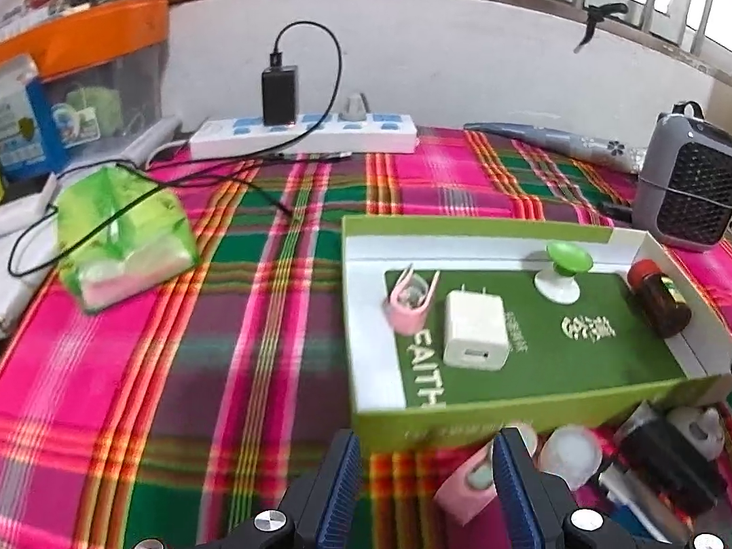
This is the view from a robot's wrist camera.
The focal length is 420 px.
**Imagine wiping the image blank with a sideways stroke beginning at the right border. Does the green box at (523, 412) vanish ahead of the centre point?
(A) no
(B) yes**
(B) yes

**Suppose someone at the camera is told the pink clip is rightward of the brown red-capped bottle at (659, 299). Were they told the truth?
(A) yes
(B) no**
(B) no

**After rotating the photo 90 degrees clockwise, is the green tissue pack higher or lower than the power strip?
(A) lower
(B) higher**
(B) higher

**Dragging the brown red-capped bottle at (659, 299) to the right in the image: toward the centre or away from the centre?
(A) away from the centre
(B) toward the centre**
(A) away from the centre

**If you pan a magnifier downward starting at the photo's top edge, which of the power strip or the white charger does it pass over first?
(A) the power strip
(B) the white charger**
(A) the power strip

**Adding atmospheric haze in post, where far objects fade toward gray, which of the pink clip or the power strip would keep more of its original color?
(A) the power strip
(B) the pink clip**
(B) the pink clip

